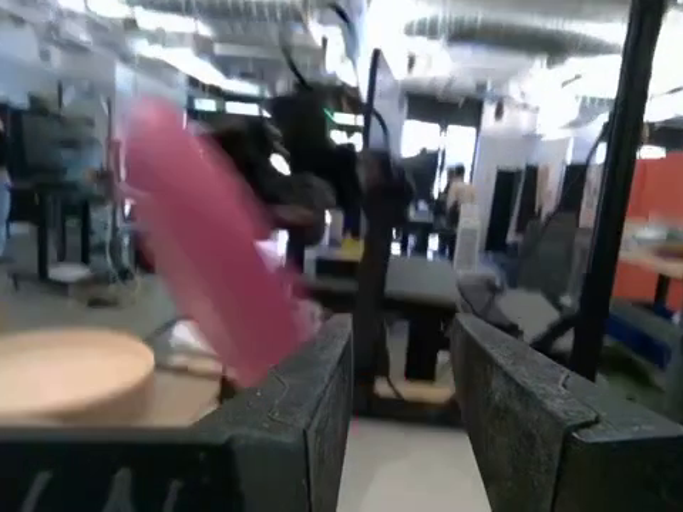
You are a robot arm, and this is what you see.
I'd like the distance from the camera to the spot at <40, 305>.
3.38 m.

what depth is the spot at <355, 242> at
1.28 m.

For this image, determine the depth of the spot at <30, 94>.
4.24 m.

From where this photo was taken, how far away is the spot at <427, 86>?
4.85 m.

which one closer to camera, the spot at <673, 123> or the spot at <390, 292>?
The spot at <390, 292>.

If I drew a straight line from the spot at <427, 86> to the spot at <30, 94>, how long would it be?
3.76 m.

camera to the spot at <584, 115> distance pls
4.79 m.

